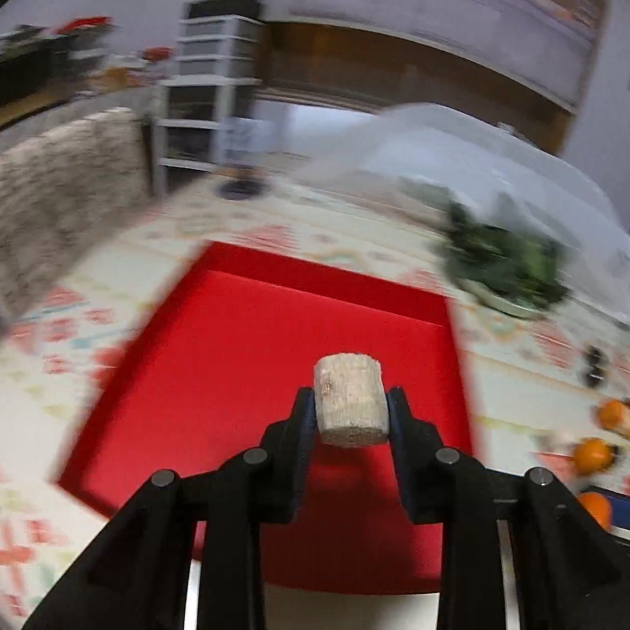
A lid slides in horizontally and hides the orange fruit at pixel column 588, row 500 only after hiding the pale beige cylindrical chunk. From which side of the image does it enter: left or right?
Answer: Left.
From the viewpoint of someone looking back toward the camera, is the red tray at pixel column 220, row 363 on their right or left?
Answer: Right.
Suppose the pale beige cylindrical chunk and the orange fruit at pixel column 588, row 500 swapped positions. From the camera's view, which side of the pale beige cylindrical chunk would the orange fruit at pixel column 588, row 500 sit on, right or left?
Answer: Left.
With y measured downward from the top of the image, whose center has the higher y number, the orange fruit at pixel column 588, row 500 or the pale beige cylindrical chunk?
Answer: The orange fruit.
